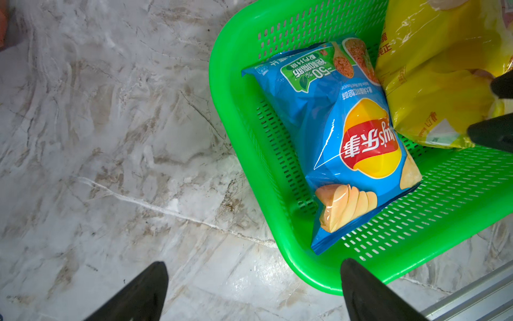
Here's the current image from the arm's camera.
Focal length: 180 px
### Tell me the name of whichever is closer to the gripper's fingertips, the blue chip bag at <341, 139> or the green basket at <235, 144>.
the green basket

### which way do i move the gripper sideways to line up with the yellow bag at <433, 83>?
right

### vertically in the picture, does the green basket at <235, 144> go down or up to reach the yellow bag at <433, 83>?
up

